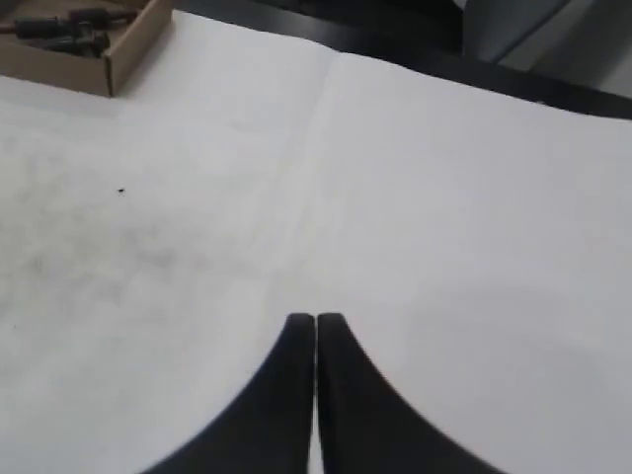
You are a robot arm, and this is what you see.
Could you estimate how far the box at <119, 59> is from the camera? No need to be exact. Write numbers in words.
Answer:
Forty-two centimetres
Find the distance between the point at <551, 431> and the camera. No need to be exact. Write numbers in words.
Answer:
Twenty-nine centimetres
From the camera, how far is the point at <589, 438>? No need to be exact. Write numbers in words.
Answer:
Twenty-nine centimetres
Which lies at a shorter distance from the camera: the point at <425, 346> or the point at <349, 164>?
Answer:
The point at <425, 346>
At what distance from the camera does the point at <476, 119> appear? No need to be exact. Write numbers in words.
Answer:
Forty-eight centimetres
How far is the point at <443, 267> from me, looking through this camera? No need to be exact. Write numbers in words.
Answer:
Thirty-six centimetres
Between the point at <349, 164> and the box at <119, 59>, how far is it? No need to be exact. Write numbers in words.
Answer:
Twenty-two centimetres
